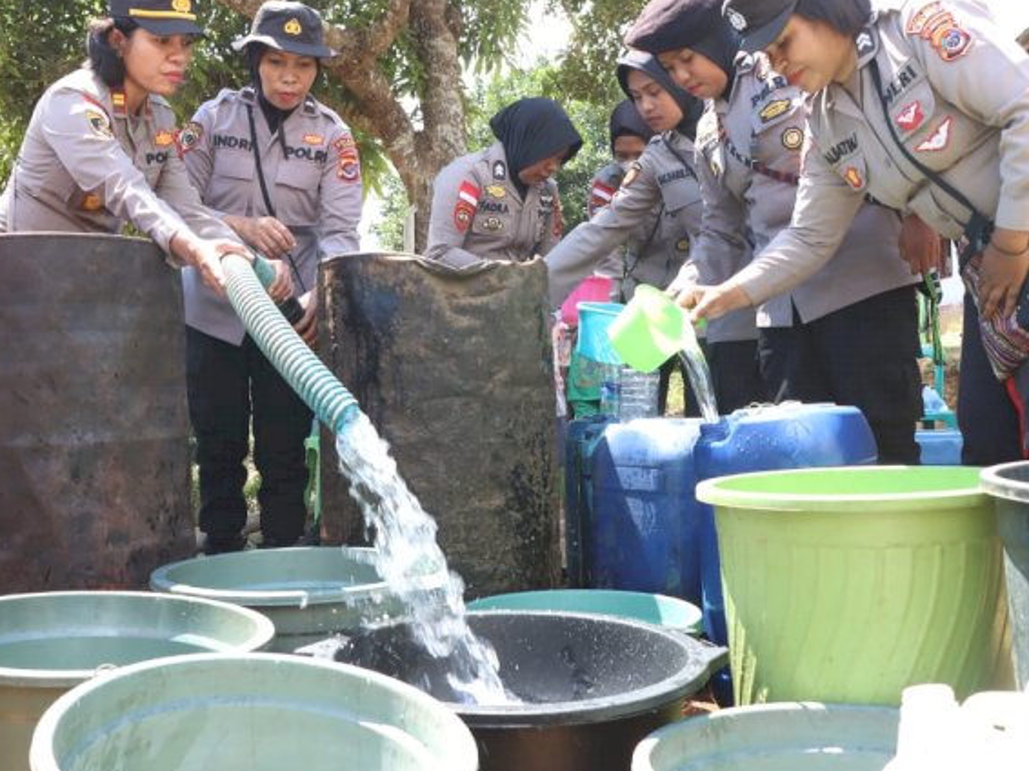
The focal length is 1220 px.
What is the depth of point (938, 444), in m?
4.04
